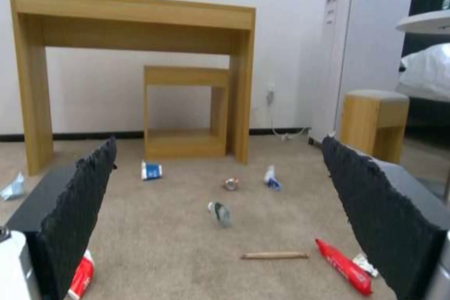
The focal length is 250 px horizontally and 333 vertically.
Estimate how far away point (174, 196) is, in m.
1.28
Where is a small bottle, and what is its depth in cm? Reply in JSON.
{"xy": [217, 210], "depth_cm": 107.4}
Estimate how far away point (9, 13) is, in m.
1.78
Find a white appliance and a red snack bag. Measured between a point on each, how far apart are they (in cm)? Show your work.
White appliance: at (362, 42), depth: about 181.8 cm
Red snack bag: at (360, 280), depth: about 78.2 cm
Difference in the image plane: about 112.9 cm
Depth difference = 181.8 - 78.2 = 103.6 cm
Distance = sqrt(difference in the image plane^2 + depth difference^2) = sqrt(112.9^2 + 103.6^2) = 153.2 cm
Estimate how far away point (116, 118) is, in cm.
207.1
